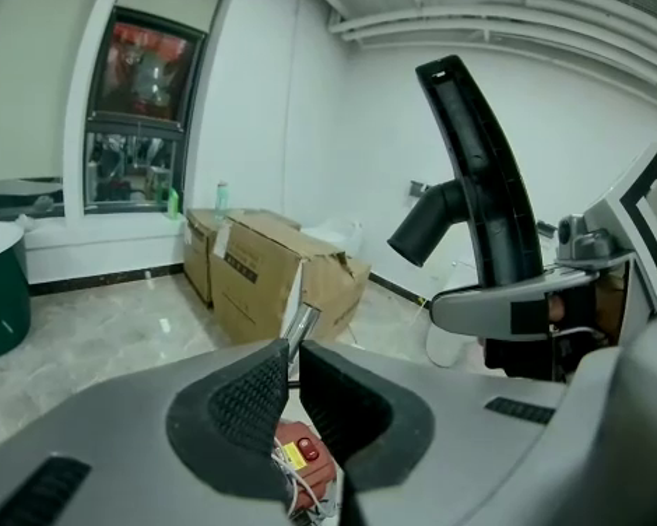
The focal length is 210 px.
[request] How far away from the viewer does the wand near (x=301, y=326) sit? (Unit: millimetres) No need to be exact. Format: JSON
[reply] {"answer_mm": 257}
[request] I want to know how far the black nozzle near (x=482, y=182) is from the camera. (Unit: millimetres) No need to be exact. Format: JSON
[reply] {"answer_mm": 143}
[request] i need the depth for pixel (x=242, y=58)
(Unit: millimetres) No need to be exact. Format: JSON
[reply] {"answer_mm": 1026}
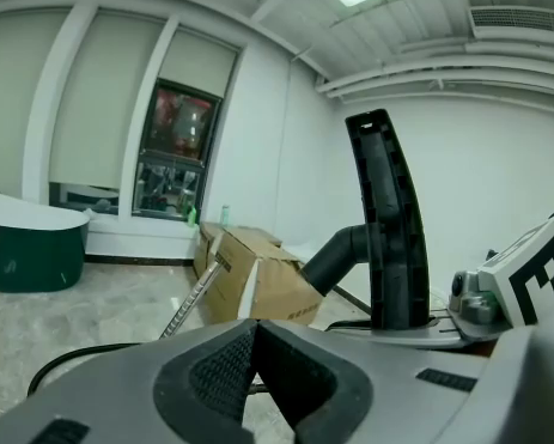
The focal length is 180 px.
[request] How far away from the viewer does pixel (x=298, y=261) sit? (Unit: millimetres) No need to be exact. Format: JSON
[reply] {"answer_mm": 1117}
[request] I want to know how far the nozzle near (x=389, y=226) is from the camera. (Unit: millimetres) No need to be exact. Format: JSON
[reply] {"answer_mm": 146}
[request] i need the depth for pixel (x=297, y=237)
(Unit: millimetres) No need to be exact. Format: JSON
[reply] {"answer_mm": 2566}
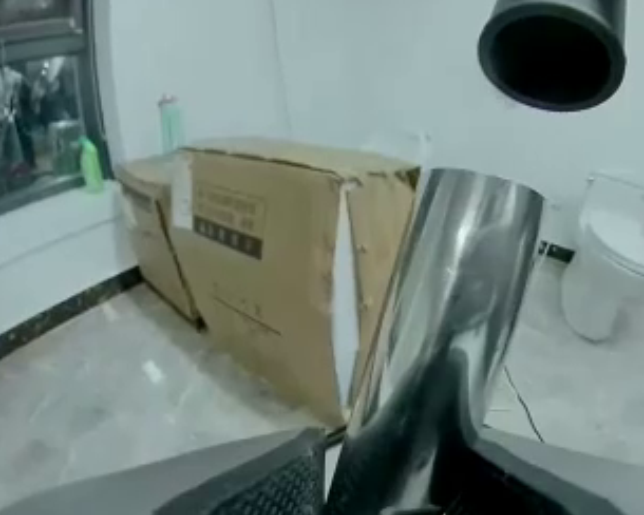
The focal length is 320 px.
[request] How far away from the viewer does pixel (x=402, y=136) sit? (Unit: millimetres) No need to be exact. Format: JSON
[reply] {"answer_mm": 1701}
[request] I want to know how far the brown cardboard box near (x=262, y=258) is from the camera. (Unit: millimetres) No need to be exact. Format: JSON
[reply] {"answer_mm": 628}
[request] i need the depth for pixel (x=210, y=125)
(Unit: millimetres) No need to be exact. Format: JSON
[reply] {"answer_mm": 1428}
